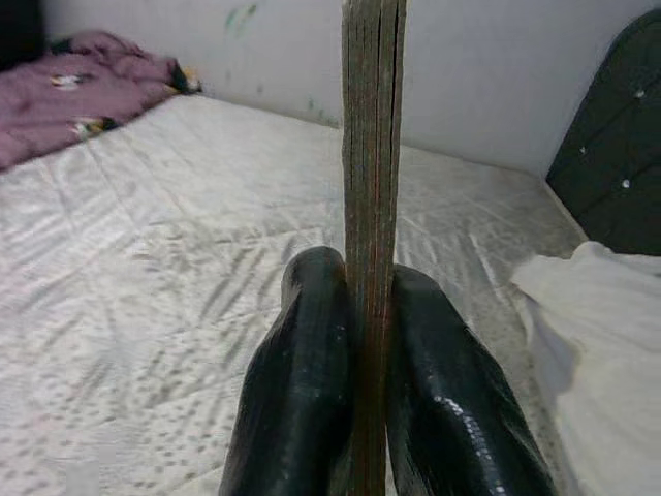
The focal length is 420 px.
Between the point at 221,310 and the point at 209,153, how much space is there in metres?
0.599

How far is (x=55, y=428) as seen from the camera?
43.2cm

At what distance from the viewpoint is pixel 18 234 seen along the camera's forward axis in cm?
68.6

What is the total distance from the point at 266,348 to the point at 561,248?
3.612 ft

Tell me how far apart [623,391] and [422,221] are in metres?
0.575

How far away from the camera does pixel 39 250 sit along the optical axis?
0.661m

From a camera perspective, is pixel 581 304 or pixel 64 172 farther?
pixel 64 172

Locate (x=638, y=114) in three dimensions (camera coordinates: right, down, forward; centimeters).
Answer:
(73.2, -32.1, 100.1)

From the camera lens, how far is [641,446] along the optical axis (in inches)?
16.71

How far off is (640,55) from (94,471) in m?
1.392

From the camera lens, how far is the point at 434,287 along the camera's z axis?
0.081 meters

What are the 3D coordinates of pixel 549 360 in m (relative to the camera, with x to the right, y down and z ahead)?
(0.304, 0.158, 0.586)

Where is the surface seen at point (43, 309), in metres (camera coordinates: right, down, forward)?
(-0.391, 0.083, 0.561)

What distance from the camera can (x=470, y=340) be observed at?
0.068 meters

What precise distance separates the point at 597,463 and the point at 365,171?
0.516 meters

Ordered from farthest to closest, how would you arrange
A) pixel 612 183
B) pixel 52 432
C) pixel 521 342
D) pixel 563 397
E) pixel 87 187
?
1. pixel 612 183
2. pixel 87 187
3. pixel 521 342
4. pixel 563 397
5. pixel 52 432

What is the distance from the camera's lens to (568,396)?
1.698 ft

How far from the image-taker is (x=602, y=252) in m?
0.696

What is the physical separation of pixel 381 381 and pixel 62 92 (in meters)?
1.406

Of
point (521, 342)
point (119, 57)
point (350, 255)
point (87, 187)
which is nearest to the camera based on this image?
point (350, 255)

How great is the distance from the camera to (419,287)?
8.0 cm

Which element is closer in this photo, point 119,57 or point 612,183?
point 612,183

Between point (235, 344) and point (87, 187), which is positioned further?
point (87, 187)
